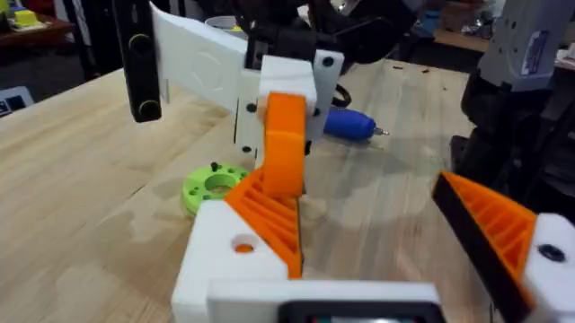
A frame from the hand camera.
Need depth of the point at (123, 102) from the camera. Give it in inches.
23.9 inches

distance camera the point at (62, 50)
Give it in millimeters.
3361 millimeters

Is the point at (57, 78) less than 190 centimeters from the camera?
no

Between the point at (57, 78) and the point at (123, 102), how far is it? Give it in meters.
2.807 meters

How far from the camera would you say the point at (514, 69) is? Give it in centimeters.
37.3 centimeters

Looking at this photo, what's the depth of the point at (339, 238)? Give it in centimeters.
37.4 centimeters

